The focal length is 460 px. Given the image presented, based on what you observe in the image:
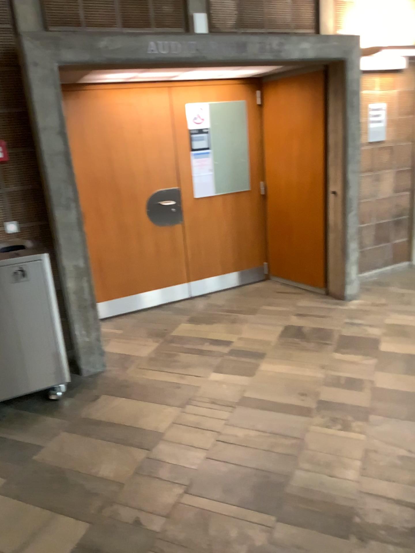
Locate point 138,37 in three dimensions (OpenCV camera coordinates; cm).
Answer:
(-45, -154, 300)

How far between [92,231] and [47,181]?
1215 millimetres

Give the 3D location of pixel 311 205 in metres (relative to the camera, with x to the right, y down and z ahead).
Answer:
(0.99, -0.62, 4.31)

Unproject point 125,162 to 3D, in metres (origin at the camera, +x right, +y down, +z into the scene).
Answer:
(-0.74, -0.98, 4.13)

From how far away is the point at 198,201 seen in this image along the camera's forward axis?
4.55 metres

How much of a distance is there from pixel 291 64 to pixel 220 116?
1.00 metres

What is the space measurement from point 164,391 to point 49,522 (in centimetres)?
112

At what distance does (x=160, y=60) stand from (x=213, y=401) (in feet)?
7.47

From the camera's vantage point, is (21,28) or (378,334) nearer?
(21,28)

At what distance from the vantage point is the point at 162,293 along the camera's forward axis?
15.1 ft

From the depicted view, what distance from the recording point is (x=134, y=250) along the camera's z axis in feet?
14.4

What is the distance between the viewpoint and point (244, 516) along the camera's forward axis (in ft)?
6.45

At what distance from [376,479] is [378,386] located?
818 millimetres

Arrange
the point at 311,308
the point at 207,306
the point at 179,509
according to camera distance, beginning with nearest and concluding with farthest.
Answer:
the point at 179,509 < the point at 311,308 < the point at 207,306

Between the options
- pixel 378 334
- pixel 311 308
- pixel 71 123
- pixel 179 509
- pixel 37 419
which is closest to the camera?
pixel 179 509

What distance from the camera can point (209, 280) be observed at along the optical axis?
4824mm

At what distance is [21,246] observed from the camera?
128 inches

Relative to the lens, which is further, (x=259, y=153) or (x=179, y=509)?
(x=259, y=153)

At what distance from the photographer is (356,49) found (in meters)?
3.79

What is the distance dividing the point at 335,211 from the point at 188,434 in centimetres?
250

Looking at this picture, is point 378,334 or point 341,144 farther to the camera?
point 341,144

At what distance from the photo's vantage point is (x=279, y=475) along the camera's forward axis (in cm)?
218

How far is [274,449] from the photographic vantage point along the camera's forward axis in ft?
7.75
